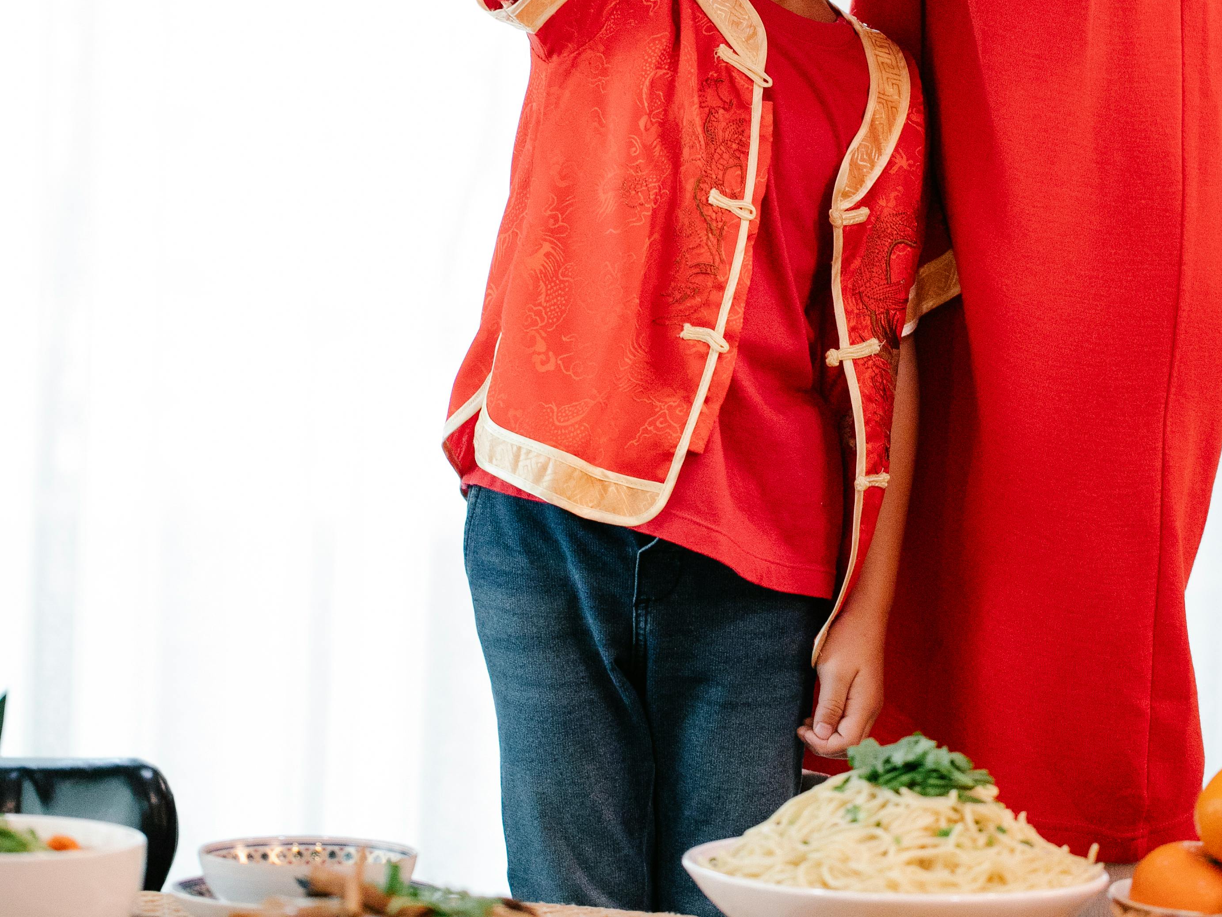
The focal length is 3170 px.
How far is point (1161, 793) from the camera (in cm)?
223.6
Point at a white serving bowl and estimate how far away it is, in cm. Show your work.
Pixel: (878, 915)
Opposite edges: (704, 893), (1095, 897)
Apparent size = √((1095 - 704)² + (897 - 893)²) = 391 px
Actual size ≈ 20.3 cm
Distance from the camera = focal length · actual size / apparent size = 3170 · 20.3 / 391 = 164.6 cm
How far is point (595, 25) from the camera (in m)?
2.289
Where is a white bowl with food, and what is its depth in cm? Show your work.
Pixel: (891, 864)
Opposite edges: (691, 873), (1100, 864)
Apparent size = √((1100 - 691)² + (873 - 864)²) = 409 px
Actual size ≈ 21.8 cm
Distance from the camera = focal length · actual size / apparent size = 3170 · 21.8 / 409 = 169.0 cm
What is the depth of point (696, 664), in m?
2.227
